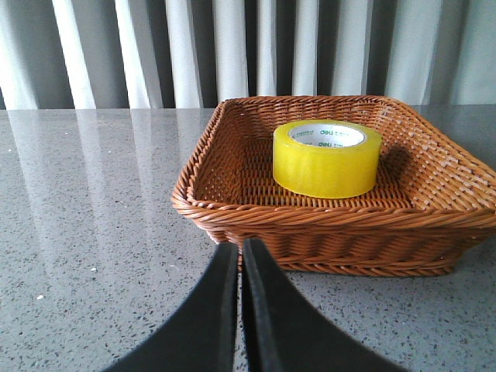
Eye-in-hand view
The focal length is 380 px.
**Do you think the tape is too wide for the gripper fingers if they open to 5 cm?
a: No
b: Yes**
b

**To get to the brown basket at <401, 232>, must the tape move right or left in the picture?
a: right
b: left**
a

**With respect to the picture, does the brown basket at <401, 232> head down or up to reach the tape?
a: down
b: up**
b

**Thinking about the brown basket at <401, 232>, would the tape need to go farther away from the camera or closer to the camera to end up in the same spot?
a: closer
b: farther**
a

